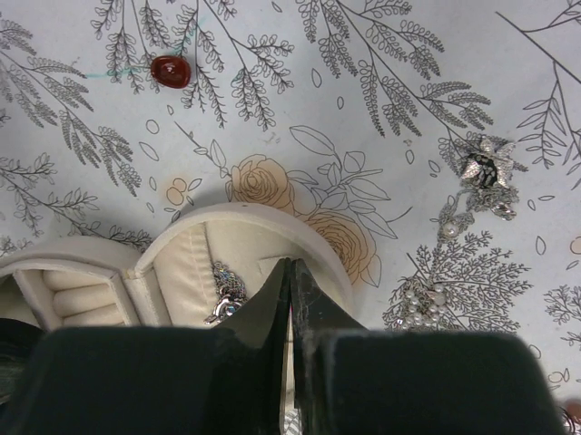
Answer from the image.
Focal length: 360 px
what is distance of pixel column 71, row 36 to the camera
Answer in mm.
150
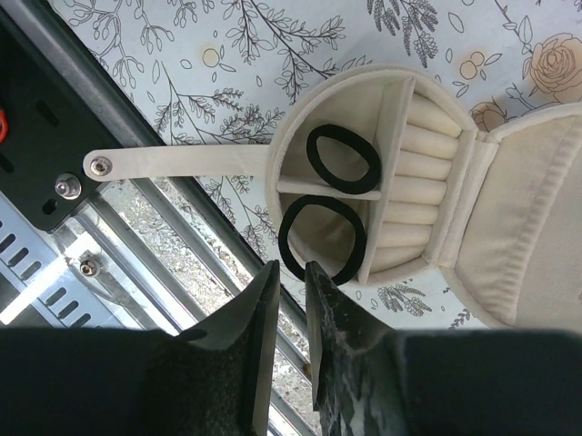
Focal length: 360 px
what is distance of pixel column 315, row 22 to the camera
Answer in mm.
176
